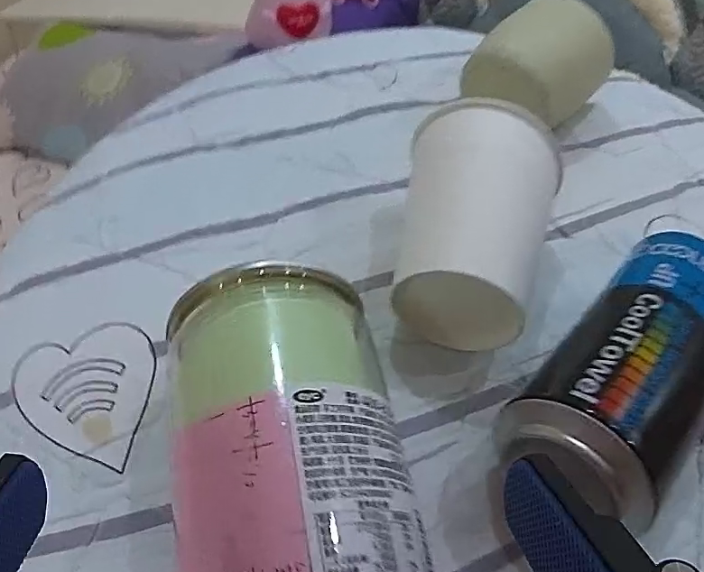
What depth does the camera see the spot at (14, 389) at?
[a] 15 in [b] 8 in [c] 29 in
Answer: [b] 8 in
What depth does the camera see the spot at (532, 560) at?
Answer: 4 in
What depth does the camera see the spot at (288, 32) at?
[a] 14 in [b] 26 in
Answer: [b] 26 in
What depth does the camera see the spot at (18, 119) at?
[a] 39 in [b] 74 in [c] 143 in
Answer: [a] 39 in
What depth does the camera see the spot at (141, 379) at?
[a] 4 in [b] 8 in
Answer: [b] 8 in
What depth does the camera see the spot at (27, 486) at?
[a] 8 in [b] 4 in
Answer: [b] 4 in
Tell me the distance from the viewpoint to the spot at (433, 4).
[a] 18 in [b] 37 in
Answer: [b] 37 in
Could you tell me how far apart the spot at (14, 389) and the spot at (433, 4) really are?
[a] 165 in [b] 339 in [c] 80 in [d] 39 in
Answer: [d] 39 in
